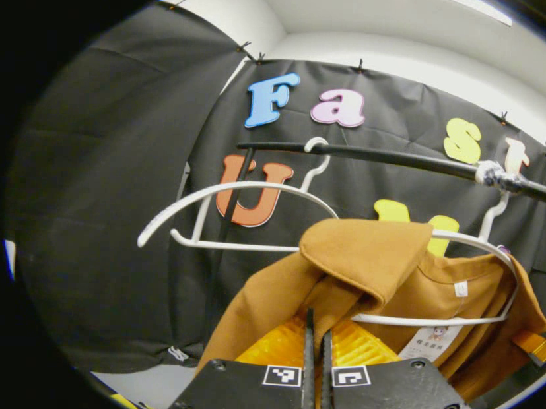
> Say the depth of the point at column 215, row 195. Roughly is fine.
I'd estimate 85 centimetres.
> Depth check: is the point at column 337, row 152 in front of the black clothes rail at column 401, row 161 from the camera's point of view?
no
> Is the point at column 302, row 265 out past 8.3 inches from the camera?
no
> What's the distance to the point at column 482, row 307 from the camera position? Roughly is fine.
It's about 11 centimetres away.
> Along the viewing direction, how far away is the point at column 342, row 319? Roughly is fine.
Estimated at 10 centimetres.
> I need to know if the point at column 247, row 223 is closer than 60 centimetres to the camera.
no
